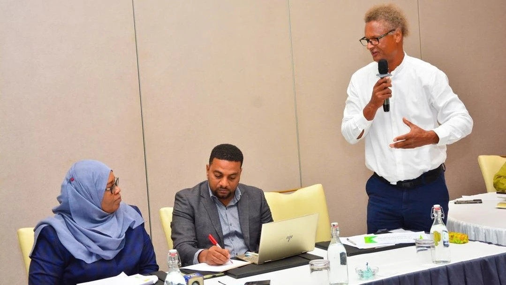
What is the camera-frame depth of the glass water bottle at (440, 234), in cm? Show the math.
Edge pixels: (436, 204), (442, 263)
Real size across the view ≈ 24.1 cm
Size in pixels = √((442 − 436)² + (263 − 204)²) = 59 px
Focal length ≈ 500 px
Distance from the camera = focal length × real size ÷ size in pixels = 500 × 24.1 ÷ 59 = 204.2 cm
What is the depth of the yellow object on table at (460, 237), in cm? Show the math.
Edge pixels: (449, 237), (468, 239)
Real size across the view ≈ 9.3 cm
Size in pixels = √((468 − 449)² + (239 − 237)²) = 19 px
Distance from the camera = focal length × real size ÷ size in pixels = 500 × 9.3 ÷ 19 = 244.7 cm
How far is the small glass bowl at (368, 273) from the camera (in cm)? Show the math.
Edge pixels: (356, 272), (378, 270)
Real size across the view ≈ 8.6 cm
Size in pixels = √((378 − 356)² + (272 − 270)²) = 22 px
Distance from the camera = focal length × real size ÷ size in pixels = 500 × 8.6 ÷ 22 = 195.5 cm
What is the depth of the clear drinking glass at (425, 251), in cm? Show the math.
Edge pixels: (424, 238), (424, 264)
Real size across the view ≈ 10.7 cm
Size in pixels = 264 − 238 = 26 px
Distance from the camera = focal length × real size ÷ size in pixels = 500 × 10.7 ÷ 26 = 205.8 cm
